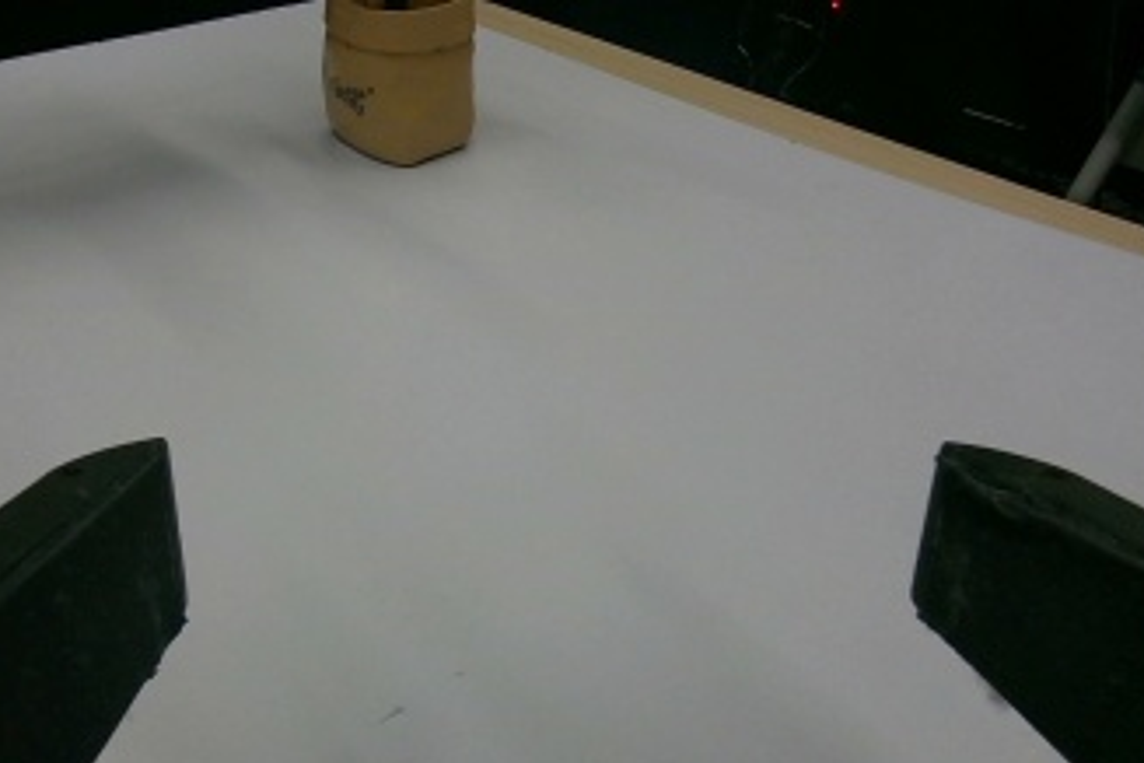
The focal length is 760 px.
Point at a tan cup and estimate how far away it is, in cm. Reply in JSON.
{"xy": [397, 50], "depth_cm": 35.8}
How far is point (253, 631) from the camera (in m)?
0.199
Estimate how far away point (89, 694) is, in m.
0.070
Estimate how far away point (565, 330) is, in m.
0.298
